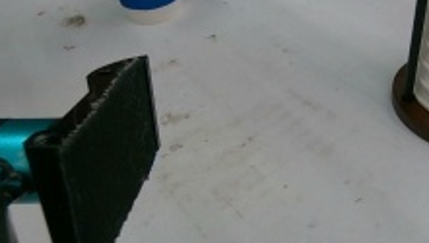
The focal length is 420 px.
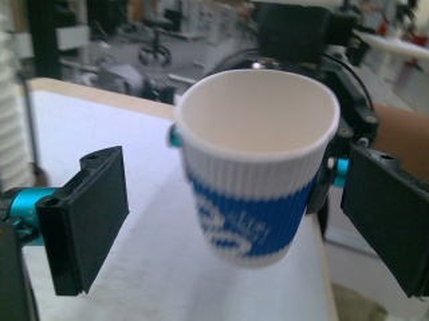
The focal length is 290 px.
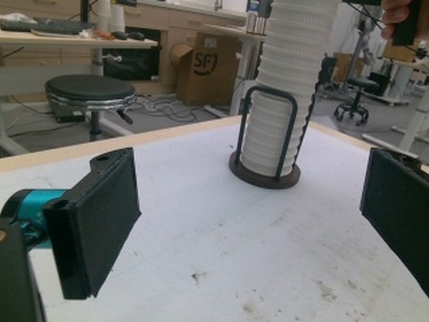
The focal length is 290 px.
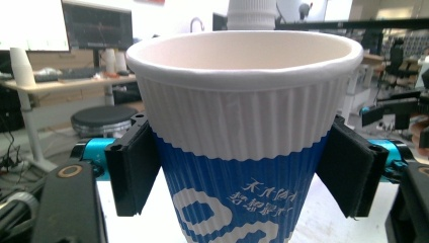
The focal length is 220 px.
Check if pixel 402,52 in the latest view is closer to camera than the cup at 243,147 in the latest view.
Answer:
No
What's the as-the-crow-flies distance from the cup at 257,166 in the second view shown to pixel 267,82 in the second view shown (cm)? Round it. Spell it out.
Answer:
Five centimetres
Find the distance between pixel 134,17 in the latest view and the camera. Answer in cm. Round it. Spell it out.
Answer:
Two hundred eighty-one centimetres
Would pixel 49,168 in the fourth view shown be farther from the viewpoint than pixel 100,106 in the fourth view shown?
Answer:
Yes
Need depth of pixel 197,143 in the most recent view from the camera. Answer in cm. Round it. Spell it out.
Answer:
Six centimetres
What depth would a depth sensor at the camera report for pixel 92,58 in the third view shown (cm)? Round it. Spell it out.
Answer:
One hundred eighty-two centimetres
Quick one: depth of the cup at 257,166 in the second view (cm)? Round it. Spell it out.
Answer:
Ten centimetres
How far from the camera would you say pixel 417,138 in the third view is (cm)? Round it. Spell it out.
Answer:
Two hundred eighty-nine centimetres
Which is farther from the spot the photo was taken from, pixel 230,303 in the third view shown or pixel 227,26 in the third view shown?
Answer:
Pixel 227,26 in the third view shown
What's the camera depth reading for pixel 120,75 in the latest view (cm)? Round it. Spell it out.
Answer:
One hundred fifty-one centimetres
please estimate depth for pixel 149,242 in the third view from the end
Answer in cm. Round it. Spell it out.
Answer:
Twenty-eight centimetres
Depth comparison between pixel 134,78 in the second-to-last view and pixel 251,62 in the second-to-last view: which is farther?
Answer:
Pixel 134,78 in the second-to-last view
